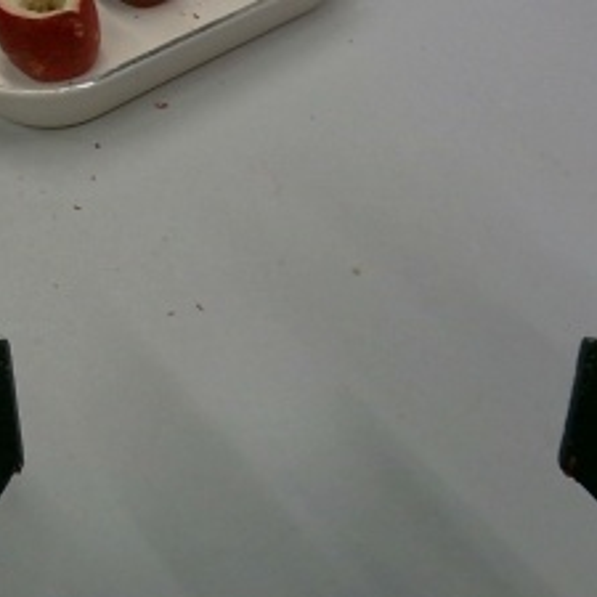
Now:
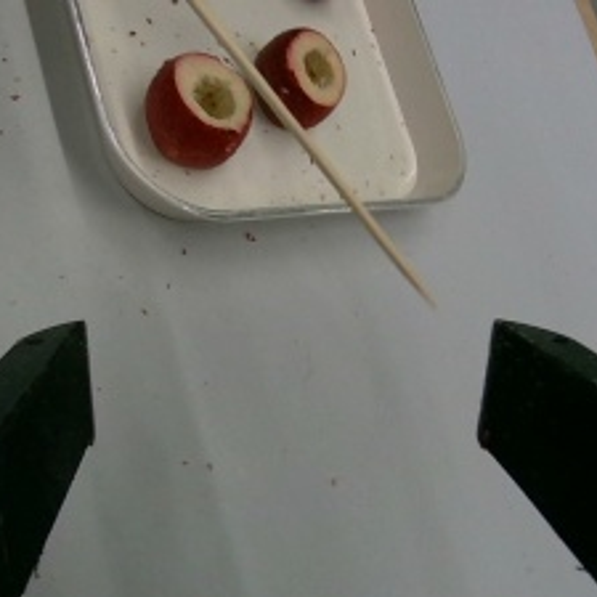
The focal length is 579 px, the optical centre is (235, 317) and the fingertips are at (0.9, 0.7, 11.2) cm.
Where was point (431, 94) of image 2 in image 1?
out of view
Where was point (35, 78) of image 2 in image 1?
out of view
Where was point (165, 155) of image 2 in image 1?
[37, 77]
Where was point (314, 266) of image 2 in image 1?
[244, 97]
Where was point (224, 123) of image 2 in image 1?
[58, 11]
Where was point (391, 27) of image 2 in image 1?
out of view
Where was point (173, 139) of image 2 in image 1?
[26, 53]
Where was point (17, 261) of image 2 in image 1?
out of view
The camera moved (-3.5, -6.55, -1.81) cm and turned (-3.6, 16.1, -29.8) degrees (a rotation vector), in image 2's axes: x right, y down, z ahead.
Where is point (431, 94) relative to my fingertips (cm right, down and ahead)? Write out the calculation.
Same point in image 1: out of view, so can't triangulate
Depth by eye ≈ 23.1 cm
Right of the camera = (x − centre x) × depth ÷ focal length = (431 − 235) × 23.1 ÷ 579 = 7.8 cm
Down from the camera = (y − centre y) × depth ÷ focal length = (94 − 317) × 23.1 ÷ 579 = -8.9 cm
From the fingertips = (right, down, depth) − fingertips = (7.8, -8.9, 23.1) − (0.9, 0.7, 11.2) = (6.9, -9.6, 11.9) cm
Would closing now pinch that exact spot? no
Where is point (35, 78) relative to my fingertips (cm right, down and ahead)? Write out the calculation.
Same point in image 1: out of view, so can't triangulate
Depth by eye ≈ 15.8 cm
Right of the camera = (x − centre x) × depth ÷ focal length = (35 − 235) × 15.8 ÷ 579 = -5.5 cm
Down from the camera = (y − centre y) × depth ÷ focal length = (78 − 317) × 15.8 ÷ 579 = -6.5 cm
From the fingertips = (right, down, depth) − fingertips = (-5.5, -6.5, 15.8) − (0.9, 0.7, 11.2) = (-6.4, -7.2, 4.6) cm
Would closing now pinch that exact spot? no
